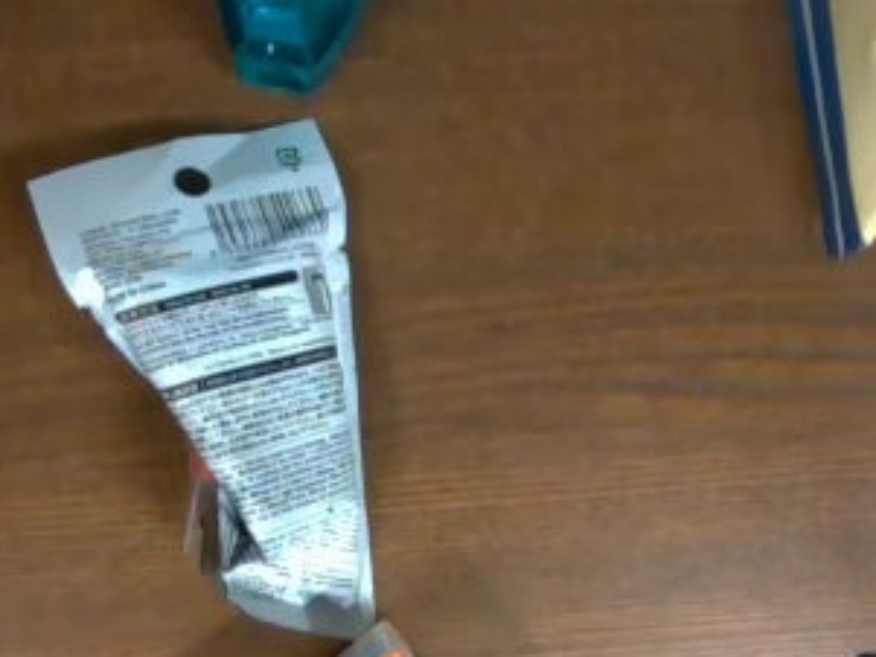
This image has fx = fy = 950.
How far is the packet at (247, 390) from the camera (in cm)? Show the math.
Physical size: about 13.6 cm
Edges: (171, 143), (322, 632)
Size in pixels = sqrt((322 - 171)^2 + (632 - 143)^2) = 512 px
Depth = focal length * physical size / size in pixels = 950 * 13.6 / 512 = 25.2 cm
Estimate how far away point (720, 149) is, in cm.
27.3
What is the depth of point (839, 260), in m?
0.276
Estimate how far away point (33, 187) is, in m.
0.239
